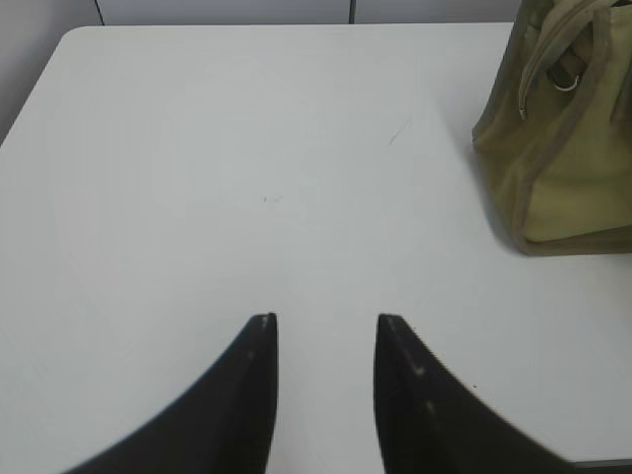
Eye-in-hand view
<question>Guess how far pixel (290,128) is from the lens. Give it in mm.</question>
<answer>Approximately 523mm.</answer>
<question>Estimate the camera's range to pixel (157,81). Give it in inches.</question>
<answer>Approximately 22.6in.</answer>
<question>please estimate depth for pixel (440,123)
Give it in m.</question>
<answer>Approximately 0.531m.</answer>
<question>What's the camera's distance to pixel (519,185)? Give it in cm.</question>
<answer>Approximately 40.0cm.</answer>
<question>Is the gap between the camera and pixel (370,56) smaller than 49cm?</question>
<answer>No.</answer>
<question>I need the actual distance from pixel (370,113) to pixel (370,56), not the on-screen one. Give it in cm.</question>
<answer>Approximately 11.4cm.</answer>
